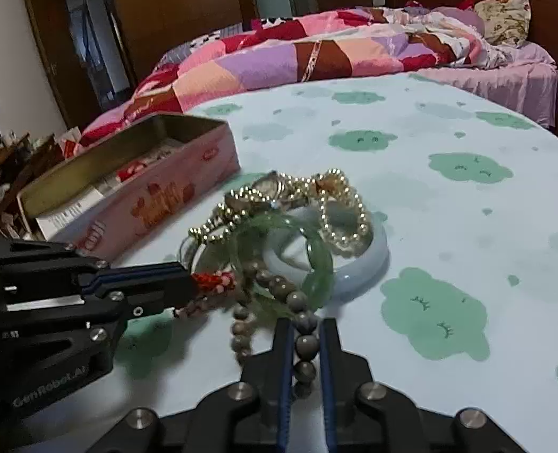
Question: Need depth of the spot at pixel x=352, y=396 from the camera.
Answer: Roughly 7.5 centimetres.

Question: Please report the distance between the lens and the spot at pixel x=74, y=332.
Answer: Roughly 10.0 centimetres.

Question: Which one's nearer, the spot at pixel x=133, y=195 or the spot at pixel x=283, y=340?
Answer: The spot at pixel x=283, y=340.

Question: From the camera's point of view, which is nearer: the spot at pixel x=353, y=373 or the spot at pixel x=421, y=355?
Answer: The spot at pixel x=353, y=373.

Question: Work out how far the spot at pixel x=294, y=335 is from the camera's viewpoint.
Answer: Roughly 11.5 centimetres.

Question: What distance separates the spot at pixel x=74, y=332 from the spot at pixel x=353, y=373?
Answer: Roughly 10.0 centimetres.

